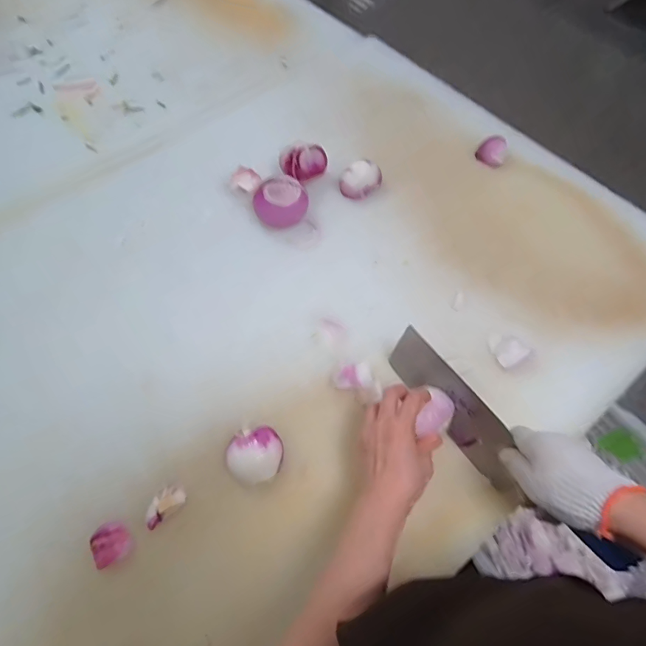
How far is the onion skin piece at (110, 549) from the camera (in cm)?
47.2
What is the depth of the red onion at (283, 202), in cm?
66.5
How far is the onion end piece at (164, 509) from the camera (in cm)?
49.0
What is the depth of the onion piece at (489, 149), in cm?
72.7
